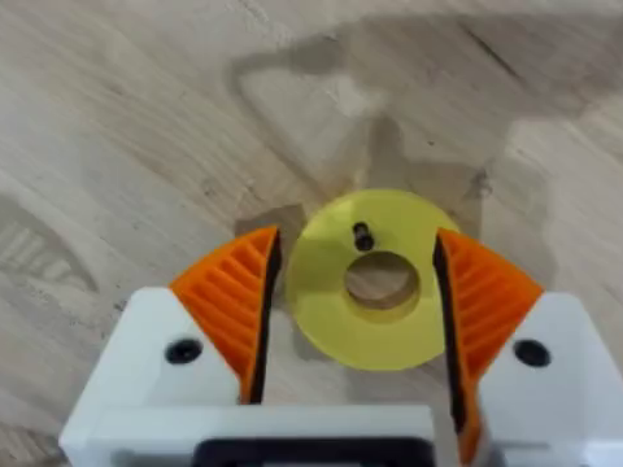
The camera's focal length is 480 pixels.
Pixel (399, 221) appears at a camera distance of 21 cm.
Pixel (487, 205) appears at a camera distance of 22 cm.
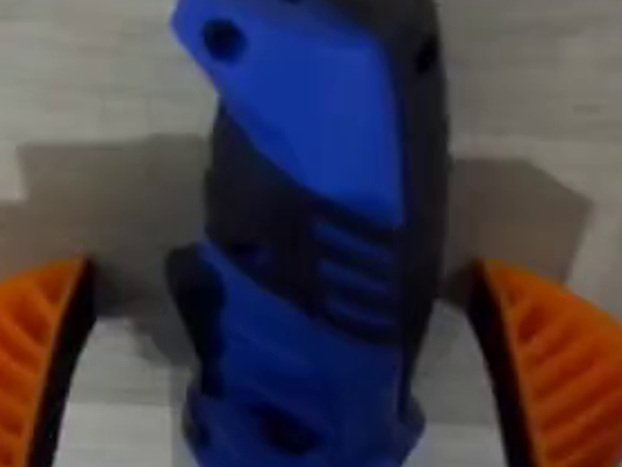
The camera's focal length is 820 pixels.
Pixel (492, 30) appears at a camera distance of 18 cm.
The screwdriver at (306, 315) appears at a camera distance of 16 cm.
